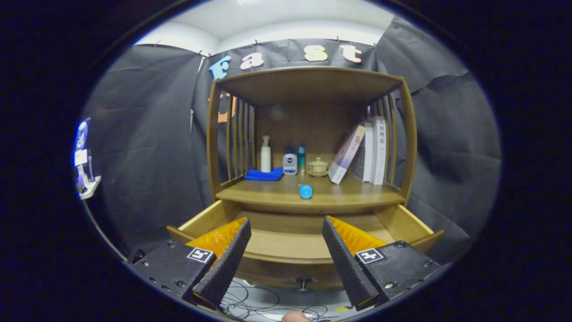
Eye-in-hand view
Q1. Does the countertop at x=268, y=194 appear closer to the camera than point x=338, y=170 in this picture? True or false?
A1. true

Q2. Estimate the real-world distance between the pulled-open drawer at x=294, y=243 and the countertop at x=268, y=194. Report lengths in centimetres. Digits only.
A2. 16.8

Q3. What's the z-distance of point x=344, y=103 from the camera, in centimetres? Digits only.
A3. 55.4

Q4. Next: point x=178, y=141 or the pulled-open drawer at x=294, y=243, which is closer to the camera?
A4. pulled-open drawer at x=294, y=243

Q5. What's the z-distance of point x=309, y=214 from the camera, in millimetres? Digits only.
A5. 465

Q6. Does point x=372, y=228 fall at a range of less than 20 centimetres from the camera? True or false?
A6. false

